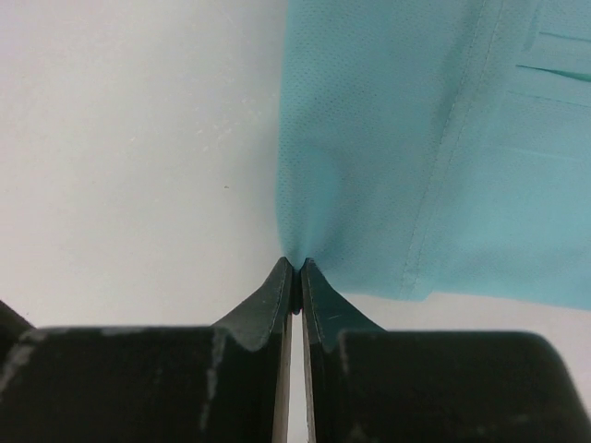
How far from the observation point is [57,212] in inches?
6.68

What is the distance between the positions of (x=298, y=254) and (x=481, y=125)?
0.330 ft

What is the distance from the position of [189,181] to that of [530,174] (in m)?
0.162

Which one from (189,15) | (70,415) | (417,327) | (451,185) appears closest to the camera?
(70,415)

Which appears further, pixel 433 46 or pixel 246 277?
pixel 246 277

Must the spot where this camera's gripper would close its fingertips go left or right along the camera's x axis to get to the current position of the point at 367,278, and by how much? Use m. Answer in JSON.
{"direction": "right", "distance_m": 0.037}

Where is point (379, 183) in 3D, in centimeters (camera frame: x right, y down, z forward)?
(3.7, -1.5, 17.0)

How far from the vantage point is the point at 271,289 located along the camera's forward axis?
10.4 cm

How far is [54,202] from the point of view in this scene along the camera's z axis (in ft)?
0.551

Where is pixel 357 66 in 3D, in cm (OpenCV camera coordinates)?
(2.4, -6.1, 14.8)

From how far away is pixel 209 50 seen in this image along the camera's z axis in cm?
14.8

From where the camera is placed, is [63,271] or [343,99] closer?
[343,99]

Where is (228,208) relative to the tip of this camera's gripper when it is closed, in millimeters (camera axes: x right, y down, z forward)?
(-33, -21, 23)

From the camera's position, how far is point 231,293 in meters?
0.191

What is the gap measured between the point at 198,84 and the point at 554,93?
0.508 feet

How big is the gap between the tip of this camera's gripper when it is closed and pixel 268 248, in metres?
0.036

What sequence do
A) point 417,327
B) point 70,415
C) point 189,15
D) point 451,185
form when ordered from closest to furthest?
point 70,415
point 189,15
point 451,185
point 417,327

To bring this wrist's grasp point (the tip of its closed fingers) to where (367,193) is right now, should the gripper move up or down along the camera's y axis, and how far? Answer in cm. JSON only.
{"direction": "up", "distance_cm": 2.8}

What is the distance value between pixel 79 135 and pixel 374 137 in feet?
0.426

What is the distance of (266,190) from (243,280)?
0.166 ft

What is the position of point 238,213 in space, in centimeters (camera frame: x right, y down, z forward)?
(-3.0, -0.1, 17.4)

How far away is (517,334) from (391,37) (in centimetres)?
14.0

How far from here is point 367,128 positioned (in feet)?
0.524

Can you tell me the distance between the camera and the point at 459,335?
0.108 feet

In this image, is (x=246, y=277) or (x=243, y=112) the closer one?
(x=243, y=112)

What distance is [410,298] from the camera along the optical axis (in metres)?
0.200

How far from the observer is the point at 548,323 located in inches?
8.37
